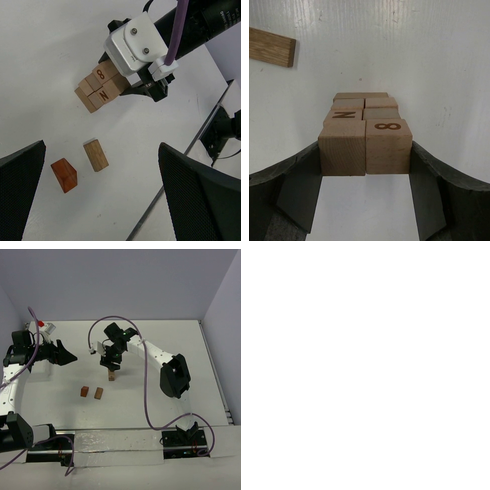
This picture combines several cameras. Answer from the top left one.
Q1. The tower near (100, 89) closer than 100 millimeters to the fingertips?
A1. no

